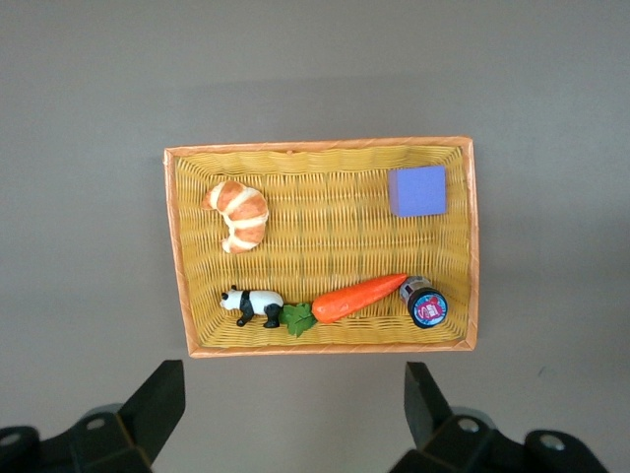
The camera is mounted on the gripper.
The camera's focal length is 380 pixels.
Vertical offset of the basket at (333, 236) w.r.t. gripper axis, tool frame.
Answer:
Up: 3.3 cm.
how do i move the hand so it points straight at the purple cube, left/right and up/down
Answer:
Right: 13.5 cm, up: 10.1 cm.
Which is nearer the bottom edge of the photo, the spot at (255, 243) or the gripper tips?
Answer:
The gripper tips.
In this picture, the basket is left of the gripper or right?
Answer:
Right.
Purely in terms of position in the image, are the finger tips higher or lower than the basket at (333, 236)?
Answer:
Lower.
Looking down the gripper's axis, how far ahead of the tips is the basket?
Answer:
39.8 cm.
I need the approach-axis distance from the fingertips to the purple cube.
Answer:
32.9 cm.
